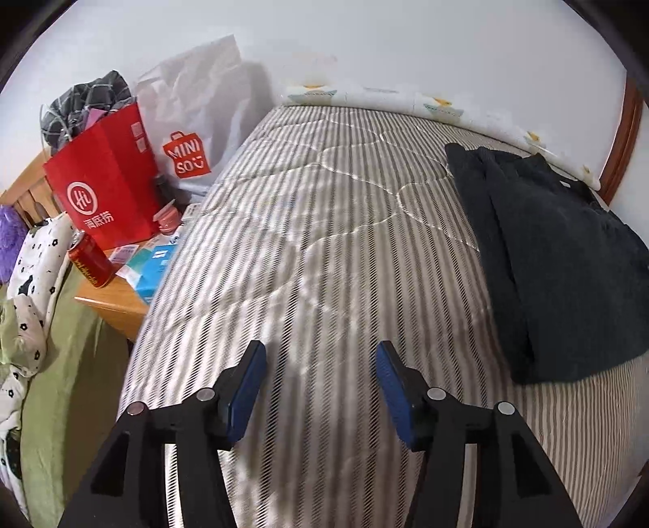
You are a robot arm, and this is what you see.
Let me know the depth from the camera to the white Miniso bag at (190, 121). 12.7 inches.
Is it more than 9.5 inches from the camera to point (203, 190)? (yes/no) Yes.
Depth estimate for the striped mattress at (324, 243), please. 6.8 inches.
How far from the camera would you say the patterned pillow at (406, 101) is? 13.7 inches.
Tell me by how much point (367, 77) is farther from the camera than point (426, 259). 7.6 inches.
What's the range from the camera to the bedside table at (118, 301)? 13.5 inches.
